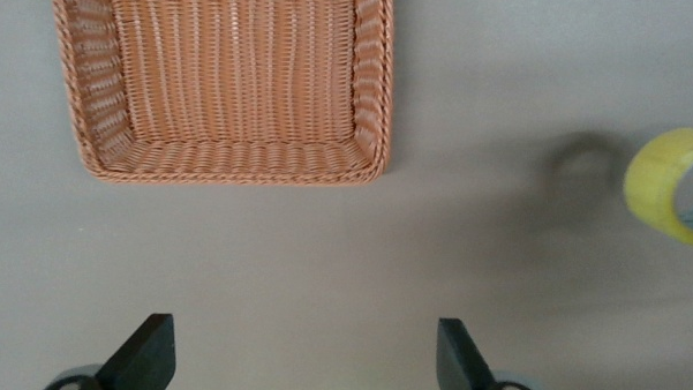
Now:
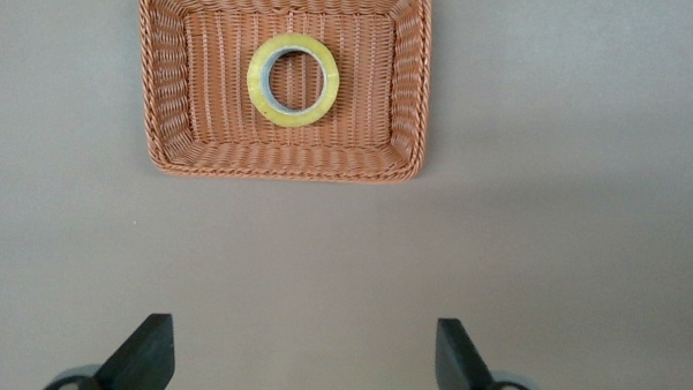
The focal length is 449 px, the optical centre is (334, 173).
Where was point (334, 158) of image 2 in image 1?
[292, 157]
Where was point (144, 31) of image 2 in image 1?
[60, 21]
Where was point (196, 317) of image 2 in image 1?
hidden
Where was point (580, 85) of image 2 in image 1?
[568, 66]
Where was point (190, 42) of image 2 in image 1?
[121, 29]
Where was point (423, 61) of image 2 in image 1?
[385, 47]
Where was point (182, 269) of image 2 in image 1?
[137, 277]
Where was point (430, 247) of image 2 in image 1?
[403, 247]
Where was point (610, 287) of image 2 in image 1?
[598, 284]
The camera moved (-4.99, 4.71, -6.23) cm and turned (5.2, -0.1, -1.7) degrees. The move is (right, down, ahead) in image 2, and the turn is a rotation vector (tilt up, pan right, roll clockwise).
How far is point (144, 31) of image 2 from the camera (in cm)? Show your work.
Match in image 1: (60, 21)
Lens distortion: small
Corrected for the turn = (60, 21) rotated by (-5.2, 0.1, 1.7) degrees = (72, 58)
Shift in x = 72 - 144 = -72 px
Pixels from centre = 72 - 334 = -262 px
Depth = (focal length * move right - pixels from centre * move ahead) / shift = (449 * (-4.99) - (-262) * (-6.23)) / (-72) = (-2240.51 - 1632.26) / (-72) = -3872.77 / (-72) = 53.8 cm
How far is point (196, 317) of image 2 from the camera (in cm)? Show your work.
Match in image 1: hidden, so can't triangulate
Estimated depth ≈ 66.4 cm
